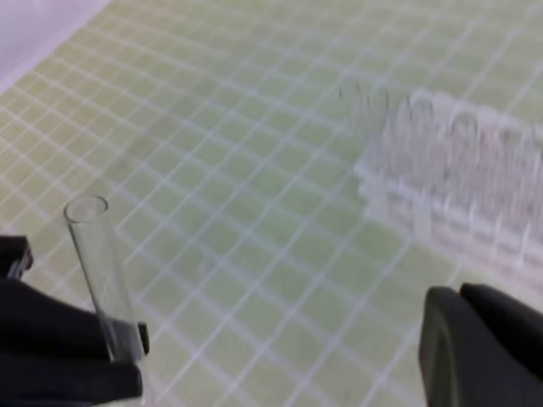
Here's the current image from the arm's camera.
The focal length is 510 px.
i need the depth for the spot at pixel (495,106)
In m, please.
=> 0.543 m
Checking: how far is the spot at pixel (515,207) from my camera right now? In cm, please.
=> 39.8 cm
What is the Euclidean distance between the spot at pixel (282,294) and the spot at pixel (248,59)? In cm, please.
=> 36.1 cm
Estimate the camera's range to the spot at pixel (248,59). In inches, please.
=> 27.5 in
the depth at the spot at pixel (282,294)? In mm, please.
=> 480 mm
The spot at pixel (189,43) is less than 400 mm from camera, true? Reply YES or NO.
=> NO
